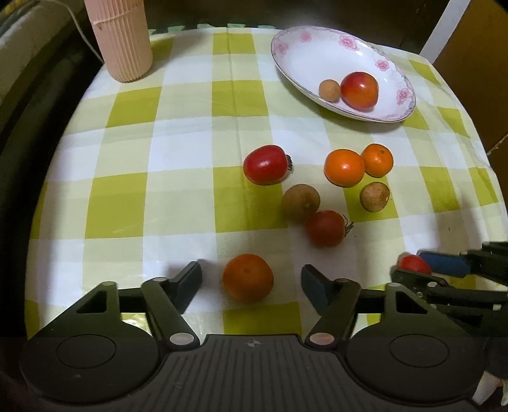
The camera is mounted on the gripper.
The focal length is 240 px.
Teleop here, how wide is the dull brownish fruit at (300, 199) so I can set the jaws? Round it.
0.03 m.
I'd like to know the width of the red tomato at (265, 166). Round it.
0.04 m.
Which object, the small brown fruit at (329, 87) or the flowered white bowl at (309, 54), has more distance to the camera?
The flowered white bowl.
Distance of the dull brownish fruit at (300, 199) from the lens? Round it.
0.17 m.
